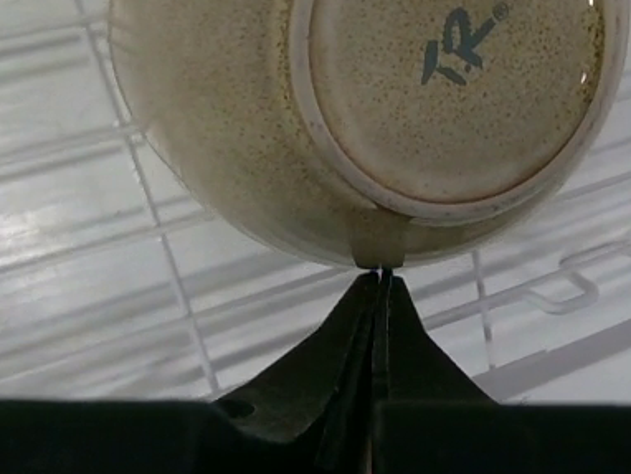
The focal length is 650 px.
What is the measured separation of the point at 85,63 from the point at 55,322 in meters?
0.082

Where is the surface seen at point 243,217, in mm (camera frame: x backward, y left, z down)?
(-125, 13, -4)

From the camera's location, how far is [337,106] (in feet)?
0.352

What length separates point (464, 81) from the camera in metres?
0.110

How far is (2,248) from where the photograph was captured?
206mm

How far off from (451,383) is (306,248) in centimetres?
5.1

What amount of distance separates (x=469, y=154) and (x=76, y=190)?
0.134 meters

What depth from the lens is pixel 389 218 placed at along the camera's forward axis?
0.388 feet

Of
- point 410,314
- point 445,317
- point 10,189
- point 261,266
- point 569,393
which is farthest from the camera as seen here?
point 569,393

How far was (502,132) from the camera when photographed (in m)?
0.114

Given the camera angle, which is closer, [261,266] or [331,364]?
[331,364]

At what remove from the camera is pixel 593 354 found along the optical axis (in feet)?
0.697

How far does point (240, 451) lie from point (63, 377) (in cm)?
20.0

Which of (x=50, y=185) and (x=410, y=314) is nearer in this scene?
(x=410, y=314)

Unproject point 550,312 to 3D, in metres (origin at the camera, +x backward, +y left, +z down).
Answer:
(-0.264, -0.099, 0.032)

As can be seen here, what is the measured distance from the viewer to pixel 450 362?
9.3cm

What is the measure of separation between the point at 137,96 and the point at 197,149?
0.055ft

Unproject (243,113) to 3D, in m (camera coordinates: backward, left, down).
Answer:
(-0.110, 0.012, -0.021)

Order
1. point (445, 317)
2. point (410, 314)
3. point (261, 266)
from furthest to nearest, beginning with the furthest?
point (445, 317) > point (261, 266) > point (410, 314)

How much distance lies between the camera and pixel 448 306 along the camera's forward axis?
0.251 metres

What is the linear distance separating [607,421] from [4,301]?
0.688 ft

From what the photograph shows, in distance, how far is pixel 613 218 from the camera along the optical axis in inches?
10.11
